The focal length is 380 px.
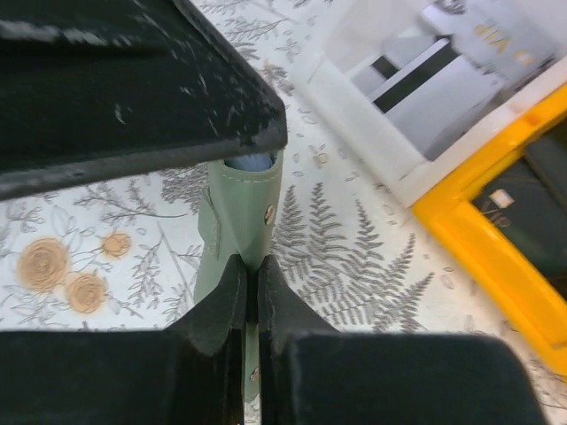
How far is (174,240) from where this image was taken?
0.267 m

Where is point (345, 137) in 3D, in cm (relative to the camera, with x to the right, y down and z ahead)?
(4.1, -5.0, 26.1)

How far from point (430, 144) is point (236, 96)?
221 mm

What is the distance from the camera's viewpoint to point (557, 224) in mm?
257

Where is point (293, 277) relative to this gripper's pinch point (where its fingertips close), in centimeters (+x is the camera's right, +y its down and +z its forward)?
(1.8, 2.4, 11.0)

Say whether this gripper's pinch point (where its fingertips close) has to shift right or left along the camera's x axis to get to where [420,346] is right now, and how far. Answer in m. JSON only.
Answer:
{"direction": "right", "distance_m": 0.024}

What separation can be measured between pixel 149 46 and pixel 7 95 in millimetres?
28

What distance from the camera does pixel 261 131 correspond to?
0.091 metres

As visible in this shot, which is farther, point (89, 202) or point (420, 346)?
point (89, 202)

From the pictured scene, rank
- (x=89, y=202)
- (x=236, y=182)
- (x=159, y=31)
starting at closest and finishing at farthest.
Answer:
(x=159, y=31), (x=236, y=182), (x=89, y=202)

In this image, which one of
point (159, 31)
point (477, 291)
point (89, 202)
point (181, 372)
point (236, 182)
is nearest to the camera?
point (181, 372)

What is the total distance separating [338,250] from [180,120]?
0.200 metres

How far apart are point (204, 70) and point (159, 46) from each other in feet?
0.034

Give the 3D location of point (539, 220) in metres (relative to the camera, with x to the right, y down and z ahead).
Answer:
(0.165, 0.006, 0.258)

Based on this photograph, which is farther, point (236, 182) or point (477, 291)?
point (477, 291)

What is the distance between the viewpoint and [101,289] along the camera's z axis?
0.259m

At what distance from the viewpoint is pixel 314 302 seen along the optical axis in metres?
0.255

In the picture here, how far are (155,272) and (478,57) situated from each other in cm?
27.5

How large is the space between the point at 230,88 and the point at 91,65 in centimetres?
3.0

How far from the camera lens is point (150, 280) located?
260 millimetres

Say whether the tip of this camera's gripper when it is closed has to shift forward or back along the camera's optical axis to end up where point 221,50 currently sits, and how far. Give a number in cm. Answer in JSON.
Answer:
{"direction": "back", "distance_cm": 6.6}

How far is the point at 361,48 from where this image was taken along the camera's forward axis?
29.3 centimetres

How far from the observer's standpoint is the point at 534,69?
0.929ft

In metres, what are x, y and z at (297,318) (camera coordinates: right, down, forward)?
(0.003, 0.024, 0.085)

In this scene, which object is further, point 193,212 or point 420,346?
point 193,212

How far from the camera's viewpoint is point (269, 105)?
0.093 m

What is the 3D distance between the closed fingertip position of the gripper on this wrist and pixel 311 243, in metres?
0.120
